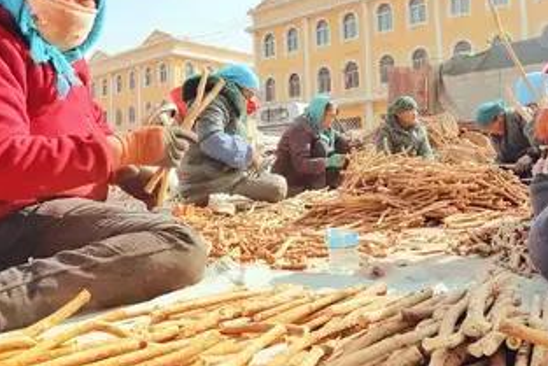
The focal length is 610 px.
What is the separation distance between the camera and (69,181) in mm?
2094

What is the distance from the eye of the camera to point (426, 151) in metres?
6.86

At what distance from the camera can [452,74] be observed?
1108cm

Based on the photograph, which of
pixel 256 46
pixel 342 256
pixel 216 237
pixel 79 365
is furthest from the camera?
pixel 256 46

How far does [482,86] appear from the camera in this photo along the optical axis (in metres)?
10.5

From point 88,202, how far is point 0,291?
1.82 ft

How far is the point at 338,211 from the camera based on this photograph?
454 centimetres

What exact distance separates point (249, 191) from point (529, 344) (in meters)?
4.83

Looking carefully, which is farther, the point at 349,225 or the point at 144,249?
the point at 349,225

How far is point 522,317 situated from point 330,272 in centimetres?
162

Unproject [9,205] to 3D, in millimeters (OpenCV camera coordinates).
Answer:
(-905, 69, 2282)

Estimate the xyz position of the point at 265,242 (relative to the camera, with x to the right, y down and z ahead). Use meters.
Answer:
(-0.04, 0.33, 3.49)

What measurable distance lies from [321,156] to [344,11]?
2584cm

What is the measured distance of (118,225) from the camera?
2.33 metres

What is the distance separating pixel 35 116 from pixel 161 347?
3.94ft

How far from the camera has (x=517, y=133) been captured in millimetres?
5593

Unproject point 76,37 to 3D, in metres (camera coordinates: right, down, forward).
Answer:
(-0.74, -0.56, 2.40)

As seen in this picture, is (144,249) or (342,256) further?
(342,256)

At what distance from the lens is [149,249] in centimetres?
229

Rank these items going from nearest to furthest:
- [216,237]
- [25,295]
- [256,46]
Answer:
1. [25,295]
2. [216,237]
3. [256,46]

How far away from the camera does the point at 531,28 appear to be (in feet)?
79.7

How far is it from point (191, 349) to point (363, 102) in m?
28.9

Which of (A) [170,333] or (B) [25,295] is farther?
(B) [25,295]
